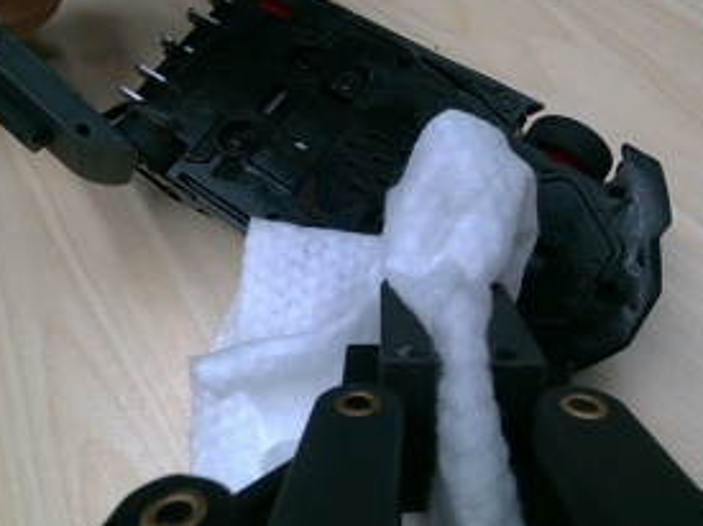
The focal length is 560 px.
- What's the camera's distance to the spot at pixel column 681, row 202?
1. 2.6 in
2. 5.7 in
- 2. 5.7 in
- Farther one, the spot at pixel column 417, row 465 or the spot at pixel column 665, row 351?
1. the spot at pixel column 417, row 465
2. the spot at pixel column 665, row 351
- 2. the spot at pixel column 665, row 351
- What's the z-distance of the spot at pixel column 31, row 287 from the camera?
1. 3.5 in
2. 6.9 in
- 2. 6.9 in
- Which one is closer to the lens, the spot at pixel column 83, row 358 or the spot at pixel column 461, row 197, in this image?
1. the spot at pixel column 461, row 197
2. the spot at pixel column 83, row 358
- 1. the spot at pixel column 461, row 197
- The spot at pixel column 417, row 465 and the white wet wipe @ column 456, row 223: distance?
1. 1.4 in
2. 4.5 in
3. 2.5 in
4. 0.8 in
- 1. 1.4 in
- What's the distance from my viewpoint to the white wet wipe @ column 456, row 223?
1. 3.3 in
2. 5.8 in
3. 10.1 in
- 1. 3.3 in
